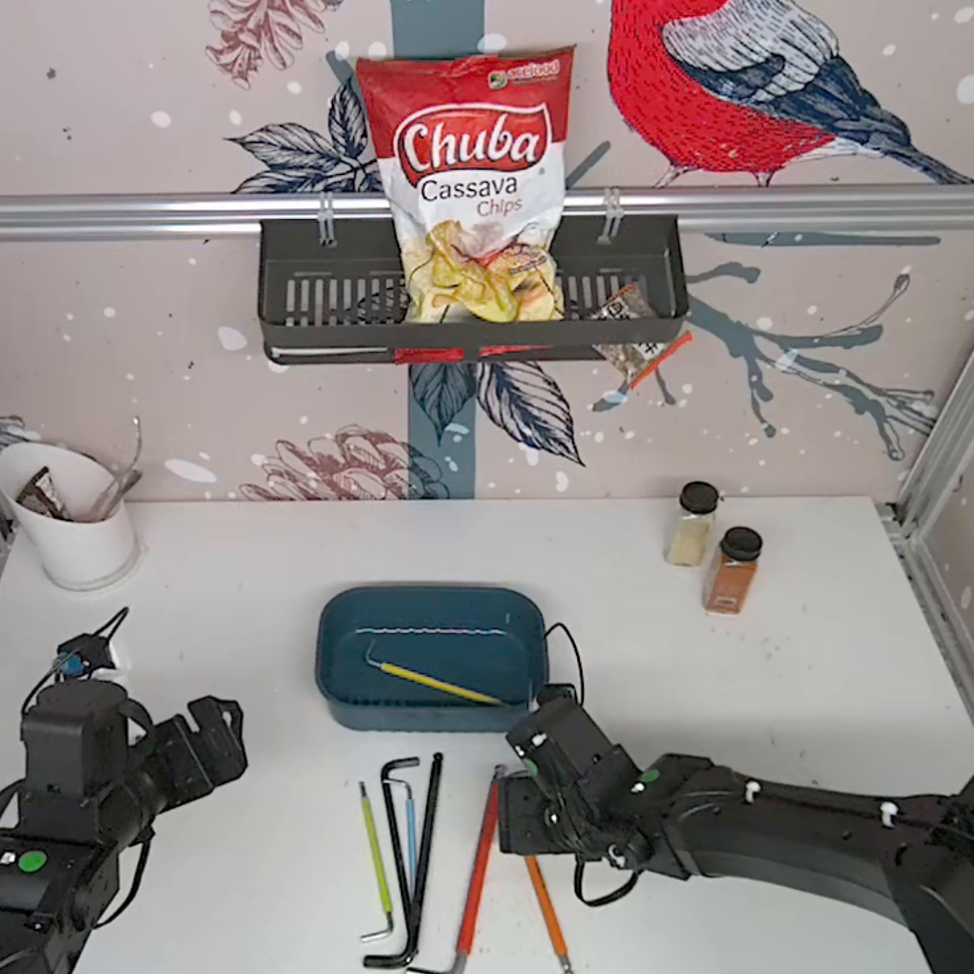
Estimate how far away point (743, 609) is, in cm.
112.8
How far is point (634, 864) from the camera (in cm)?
67.2
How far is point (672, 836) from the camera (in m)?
0.647
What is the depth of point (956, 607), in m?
1.196
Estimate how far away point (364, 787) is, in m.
0.989
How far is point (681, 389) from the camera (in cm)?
117.5
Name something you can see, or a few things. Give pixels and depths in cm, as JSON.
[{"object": "yellow sleeved hex key", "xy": [366, 645], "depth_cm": 109.2}, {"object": "red sleeved hex key", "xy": [474, 892], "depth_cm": 91.3}, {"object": "long black hex key", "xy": [437, 762], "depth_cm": 100.3}, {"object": "brown spice jar", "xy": [729, 591], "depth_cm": 110.1}, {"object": "white utensil holder cup", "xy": [82, 536], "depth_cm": 112.2}, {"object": "pale spice jar", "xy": [690, 543], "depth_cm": 115.9}]
